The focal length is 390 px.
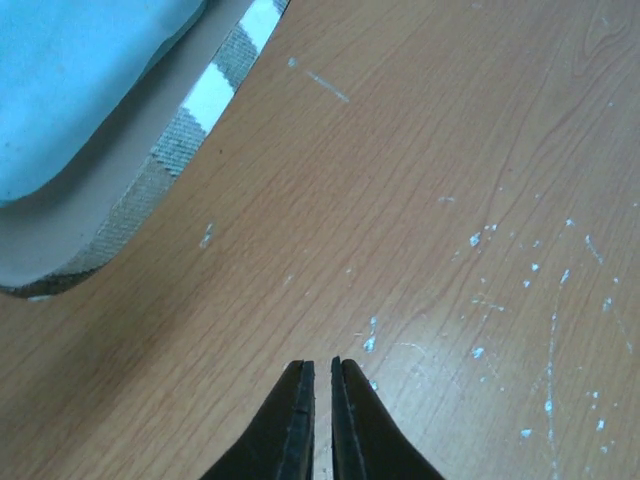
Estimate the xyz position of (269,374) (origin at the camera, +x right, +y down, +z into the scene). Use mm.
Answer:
(-18, 50, 146)

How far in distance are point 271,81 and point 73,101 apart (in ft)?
0.262

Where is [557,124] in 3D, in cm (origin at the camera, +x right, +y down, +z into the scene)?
(15.5, -7.5, 24.9)

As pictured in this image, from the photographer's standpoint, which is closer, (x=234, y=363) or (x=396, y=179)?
(x=234, y=363)

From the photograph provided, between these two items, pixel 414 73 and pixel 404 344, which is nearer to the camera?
pixel 404 344

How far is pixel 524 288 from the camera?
0.680ft

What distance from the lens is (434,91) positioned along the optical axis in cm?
21.1

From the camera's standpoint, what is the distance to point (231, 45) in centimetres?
11.1

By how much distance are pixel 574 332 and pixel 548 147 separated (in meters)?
0.112

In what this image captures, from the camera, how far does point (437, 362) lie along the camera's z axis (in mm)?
176

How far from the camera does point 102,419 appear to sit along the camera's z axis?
0.403 ft

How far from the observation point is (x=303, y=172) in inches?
6.66

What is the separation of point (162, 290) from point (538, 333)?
0.187m

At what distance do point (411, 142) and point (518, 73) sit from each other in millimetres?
108

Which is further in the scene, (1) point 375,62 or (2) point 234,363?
(1) point 375,62

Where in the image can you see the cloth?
(70, 80)

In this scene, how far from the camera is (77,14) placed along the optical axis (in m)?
0.128

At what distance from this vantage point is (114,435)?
123 mm

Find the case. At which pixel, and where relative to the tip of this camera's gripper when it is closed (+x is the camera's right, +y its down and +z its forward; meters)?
[180,150], offset (-0.037, -0.059, 0.007)
